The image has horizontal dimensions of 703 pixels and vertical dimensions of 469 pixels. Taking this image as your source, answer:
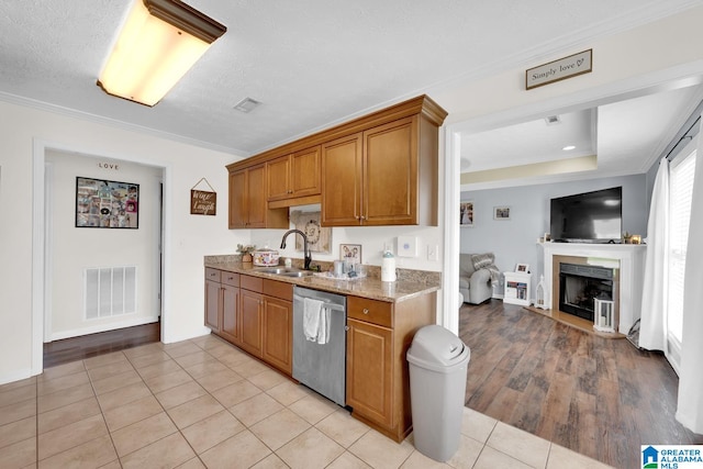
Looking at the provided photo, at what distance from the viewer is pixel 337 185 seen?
255 cm

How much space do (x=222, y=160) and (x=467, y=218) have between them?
5.00 meters

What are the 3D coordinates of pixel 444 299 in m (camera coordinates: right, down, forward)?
(0.72, 0.50, 2.24)

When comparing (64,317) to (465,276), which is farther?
(465,276)

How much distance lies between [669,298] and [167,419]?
4.97m

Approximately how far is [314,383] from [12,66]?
3.25m

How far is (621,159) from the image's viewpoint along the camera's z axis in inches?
151

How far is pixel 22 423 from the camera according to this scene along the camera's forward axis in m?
1.98

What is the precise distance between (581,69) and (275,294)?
9.08ft

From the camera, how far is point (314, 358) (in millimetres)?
2293

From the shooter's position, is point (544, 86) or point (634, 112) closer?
point (544, 86)

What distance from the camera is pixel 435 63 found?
2014 mm

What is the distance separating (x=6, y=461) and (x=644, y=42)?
14.1 feet

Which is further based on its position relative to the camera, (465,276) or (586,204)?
(465,276)

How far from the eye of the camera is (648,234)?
11.2ft

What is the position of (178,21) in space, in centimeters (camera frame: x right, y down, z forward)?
(-94, -116, 156)

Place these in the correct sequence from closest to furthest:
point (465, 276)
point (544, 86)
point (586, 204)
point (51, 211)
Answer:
point (544, 86)
point (51, 211)
point (586, 204)
point (465, 276)

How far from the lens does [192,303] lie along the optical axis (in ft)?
12.0

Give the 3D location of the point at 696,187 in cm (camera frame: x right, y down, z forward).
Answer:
(218, -30, 182)

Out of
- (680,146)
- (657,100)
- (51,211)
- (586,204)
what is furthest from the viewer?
(586,204)

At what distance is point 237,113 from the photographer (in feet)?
9.40

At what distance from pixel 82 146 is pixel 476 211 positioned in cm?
639

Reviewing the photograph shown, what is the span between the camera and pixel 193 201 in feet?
12.0
